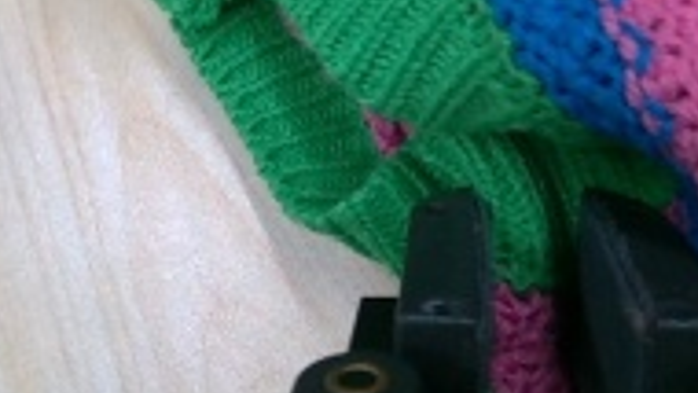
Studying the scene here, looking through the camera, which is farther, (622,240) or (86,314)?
(86,314)

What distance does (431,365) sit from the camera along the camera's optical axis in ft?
0.235

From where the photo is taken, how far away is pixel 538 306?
0.295ft

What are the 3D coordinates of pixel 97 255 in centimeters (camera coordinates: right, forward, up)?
(-4.2, 14.2, -1.0)

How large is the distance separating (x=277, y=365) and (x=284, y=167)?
1.43 inches

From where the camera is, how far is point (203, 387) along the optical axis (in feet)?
0.428

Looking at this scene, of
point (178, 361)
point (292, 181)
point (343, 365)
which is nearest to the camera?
point (343, 365)

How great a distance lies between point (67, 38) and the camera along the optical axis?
0.155m

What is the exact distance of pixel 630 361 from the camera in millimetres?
70

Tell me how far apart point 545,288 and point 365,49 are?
0.111ft

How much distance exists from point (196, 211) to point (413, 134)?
56 mm

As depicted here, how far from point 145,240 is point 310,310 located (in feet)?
0.105

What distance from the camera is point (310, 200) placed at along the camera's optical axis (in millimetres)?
107

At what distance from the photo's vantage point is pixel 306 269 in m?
0.131

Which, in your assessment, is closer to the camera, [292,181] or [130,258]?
[292,181]

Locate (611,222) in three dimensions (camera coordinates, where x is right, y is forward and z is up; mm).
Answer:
(28, 83, -3)

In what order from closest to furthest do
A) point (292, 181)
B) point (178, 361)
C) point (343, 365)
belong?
1. point (343, 365)
2. point (292, 181)
3. point (178, 361)

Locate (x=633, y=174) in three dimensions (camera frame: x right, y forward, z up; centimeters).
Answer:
(3.2, 8.6, 0.2)

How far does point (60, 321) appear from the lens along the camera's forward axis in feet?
0.460

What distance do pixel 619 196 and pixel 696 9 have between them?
0.078 feet

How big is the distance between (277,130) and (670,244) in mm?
54

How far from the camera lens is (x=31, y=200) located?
148mm
